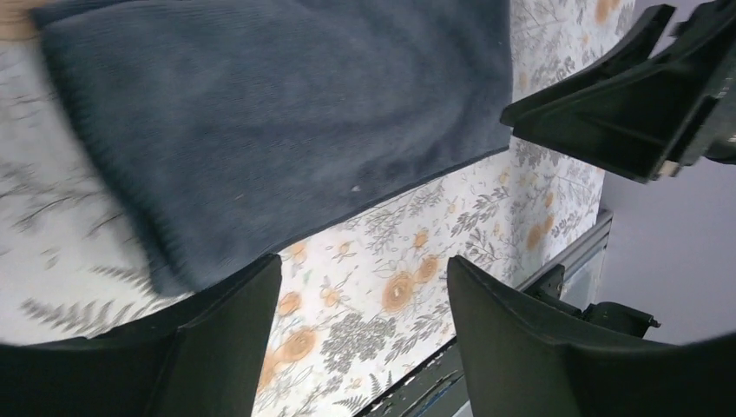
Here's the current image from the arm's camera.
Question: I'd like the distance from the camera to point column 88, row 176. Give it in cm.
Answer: about 17.2 cm

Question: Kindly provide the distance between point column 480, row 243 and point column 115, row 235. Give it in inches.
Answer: about 13.9 in

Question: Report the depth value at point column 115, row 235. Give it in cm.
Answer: about 18.6 cm

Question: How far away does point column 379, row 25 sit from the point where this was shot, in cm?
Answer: about 25.5 cm

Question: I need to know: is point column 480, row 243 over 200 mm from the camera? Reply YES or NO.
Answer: YES

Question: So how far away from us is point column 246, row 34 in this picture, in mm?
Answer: about 199 mm

